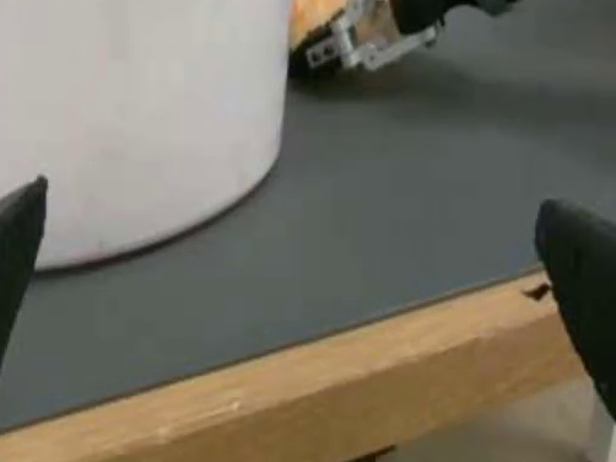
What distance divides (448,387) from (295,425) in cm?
5.2

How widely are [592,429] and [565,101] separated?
111.3 cm

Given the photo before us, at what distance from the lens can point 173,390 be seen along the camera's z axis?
0.181 m

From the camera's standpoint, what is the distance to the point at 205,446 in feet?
0.563

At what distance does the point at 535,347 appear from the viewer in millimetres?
206

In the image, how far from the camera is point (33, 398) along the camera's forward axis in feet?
0.581

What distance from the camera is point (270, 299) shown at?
21.4 cm

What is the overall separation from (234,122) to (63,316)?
9.4cm

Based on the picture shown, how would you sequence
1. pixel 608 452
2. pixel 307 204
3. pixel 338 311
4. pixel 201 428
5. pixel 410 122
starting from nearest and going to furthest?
1. pixel 201 428
2. pixel 338 311
3. pixel 307 204
4. pixel 410 122
5. pixel 608 452

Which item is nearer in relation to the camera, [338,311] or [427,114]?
[338,311]

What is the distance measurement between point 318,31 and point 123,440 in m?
0.275

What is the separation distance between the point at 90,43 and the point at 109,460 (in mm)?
105

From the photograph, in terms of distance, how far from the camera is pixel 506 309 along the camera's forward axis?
20.9cm

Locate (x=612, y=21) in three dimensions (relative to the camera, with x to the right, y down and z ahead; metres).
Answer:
(0.246, -0.128, 0.507)

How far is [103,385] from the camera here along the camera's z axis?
182mm

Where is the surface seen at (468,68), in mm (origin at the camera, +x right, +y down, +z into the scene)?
(109, -85, 422)

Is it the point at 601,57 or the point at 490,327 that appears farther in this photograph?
the point at 601,57

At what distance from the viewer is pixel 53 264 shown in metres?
0.230

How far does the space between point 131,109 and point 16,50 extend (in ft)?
0.143

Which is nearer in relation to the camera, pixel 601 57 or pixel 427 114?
pixel 427 114

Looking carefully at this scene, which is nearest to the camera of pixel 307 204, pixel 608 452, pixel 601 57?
pixel 307 204

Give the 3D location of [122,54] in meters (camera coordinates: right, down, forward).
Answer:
(-0.066, -0.047, 0.205)

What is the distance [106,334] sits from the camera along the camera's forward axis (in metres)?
0.201
